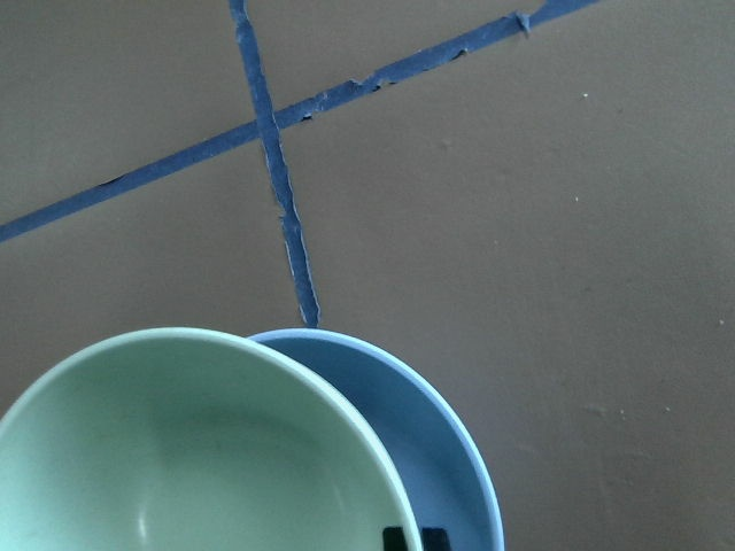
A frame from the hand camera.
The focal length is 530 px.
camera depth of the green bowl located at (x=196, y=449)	7 inches
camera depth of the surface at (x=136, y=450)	7 inches
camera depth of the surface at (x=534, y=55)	9 inches
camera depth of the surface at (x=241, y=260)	10 inches
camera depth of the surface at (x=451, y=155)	9 inches
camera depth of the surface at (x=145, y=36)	11 inches
